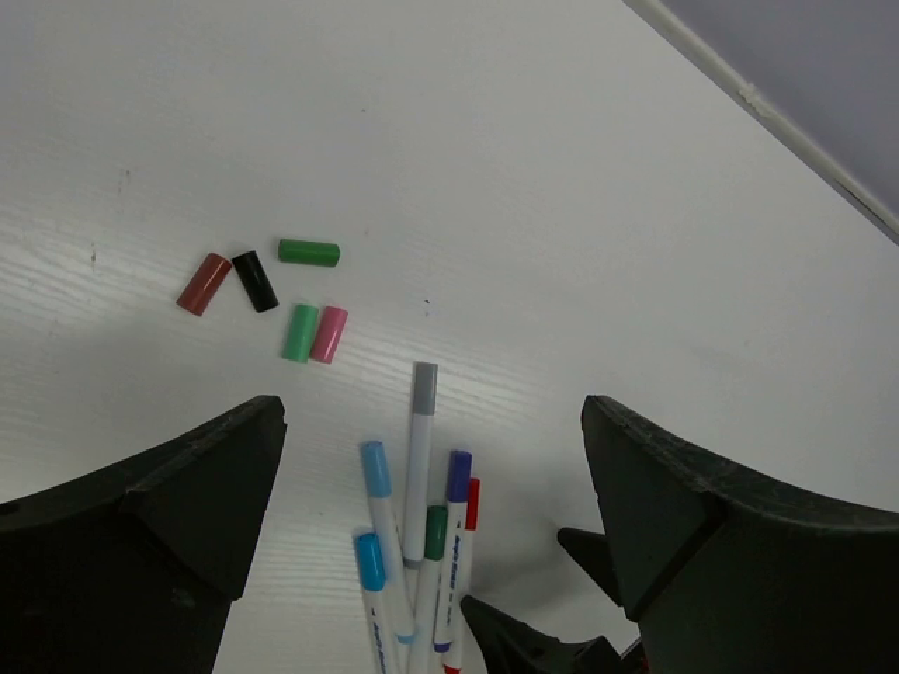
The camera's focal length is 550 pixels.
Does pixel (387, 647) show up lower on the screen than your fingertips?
Yes.
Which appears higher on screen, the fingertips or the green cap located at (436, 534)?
The fingertips.
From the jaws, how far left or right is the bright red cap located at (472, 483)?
Right: 1.8 centimetres.
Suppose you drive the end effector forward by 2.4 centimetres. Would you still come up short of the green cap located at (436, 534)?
Yes.
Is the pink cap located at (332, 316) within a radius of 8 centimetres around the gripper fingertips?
No.
